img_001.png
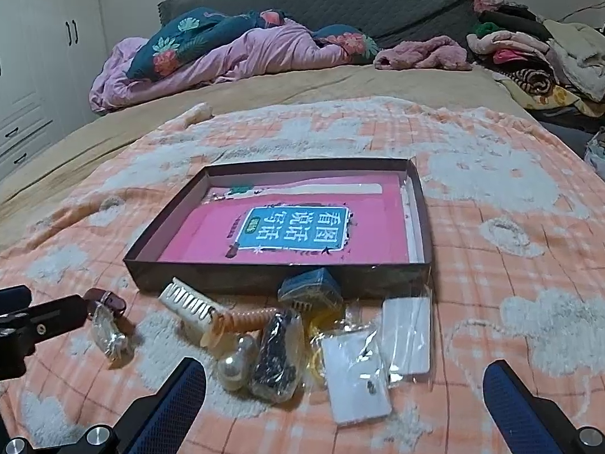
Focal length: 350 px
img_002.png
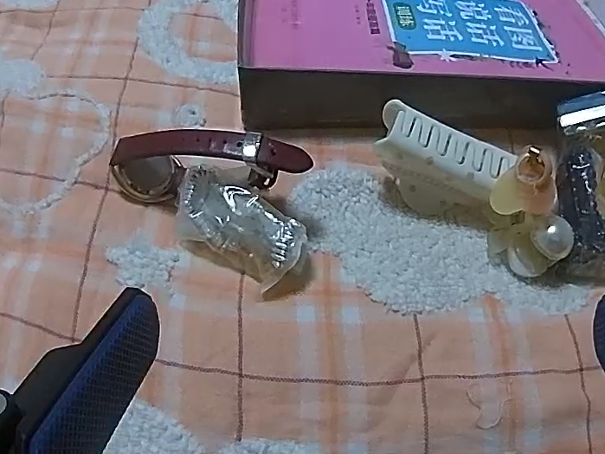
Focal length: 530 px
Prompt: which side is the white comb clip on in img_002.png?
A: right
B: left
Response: A: right

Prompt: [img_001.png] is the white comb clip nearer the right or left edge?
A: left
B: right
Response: A: left

